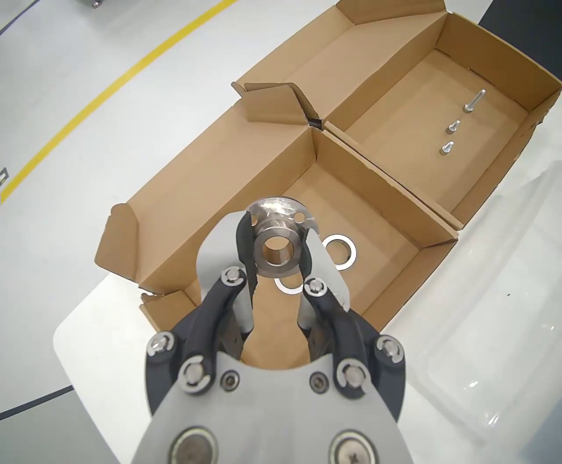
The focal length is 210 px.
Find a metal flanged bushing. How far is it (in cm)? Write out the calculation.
Position in the image: (282, 221)
Edge pixels: (279, 197), (291, 275)
Span in the image = √((291 - 279)² + (275 - 197)²) = 79 px
Actual span ≈ 5.2 cm
Distance = focal length × actual span / span in the image = 210 × 5.2 / 79 = 13.8 cm
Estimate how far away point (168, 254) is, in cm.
26.5
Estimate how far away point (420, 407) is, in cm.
24.8
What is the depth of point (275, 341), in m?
0.284
